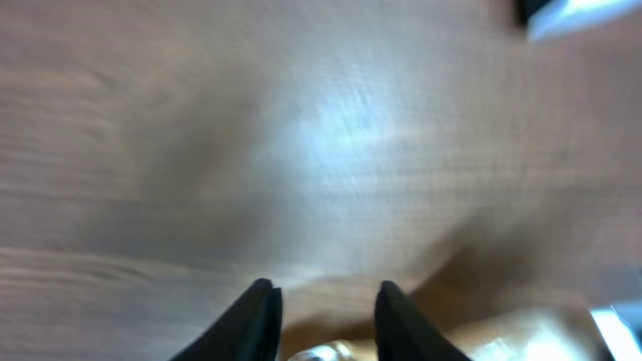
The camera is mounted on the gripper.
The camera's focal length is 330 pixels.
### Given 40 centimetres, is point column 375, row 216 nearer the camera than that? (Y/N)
Y

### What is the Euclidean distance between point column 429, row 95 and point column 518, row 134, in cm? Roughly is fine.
about 8 centimetres

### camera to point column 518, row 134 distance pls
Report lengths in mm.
about 264 millimetres

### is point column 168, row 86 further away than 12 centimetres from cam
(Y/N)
Y

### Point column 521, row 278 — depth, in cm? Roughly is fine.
about 28 centimetres

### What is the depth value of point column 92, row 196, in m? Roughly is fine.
about 0.22 metres

